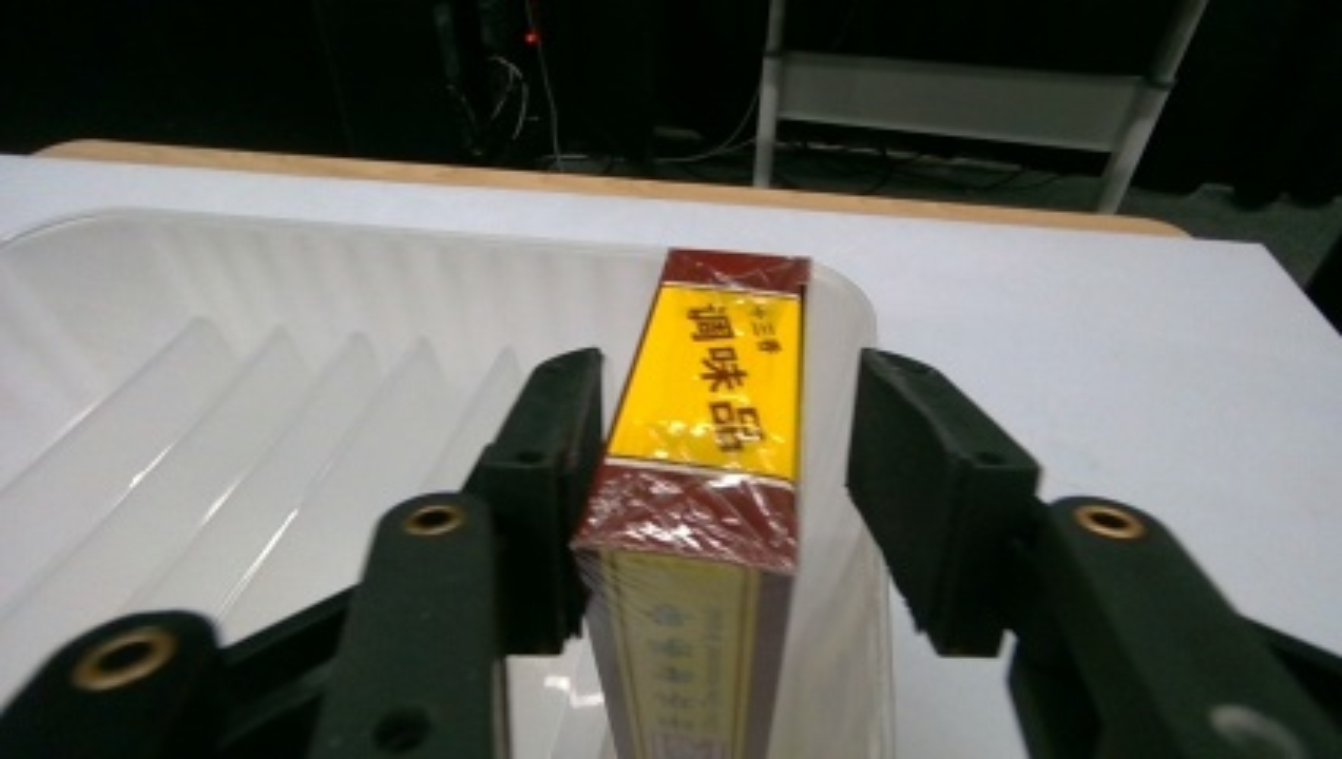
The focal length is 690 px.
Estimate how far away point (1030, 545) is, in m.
0.072
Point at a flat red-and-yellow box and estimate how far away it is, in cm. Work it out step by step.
Location: (713, 475)
Edge pixels: (590, 498), (795, 514)
Span in the image = sqrt((795 - 590)^2 + (514 - 498)^2) = 206 px
Physical span ≈ 2.0 cm
Distance = focal length * physical span / span in the image = 690 * 2.0 / 206 = 6.7 cm
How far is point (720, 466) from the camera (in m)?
0.070
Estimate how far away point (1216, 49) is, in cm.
170.8
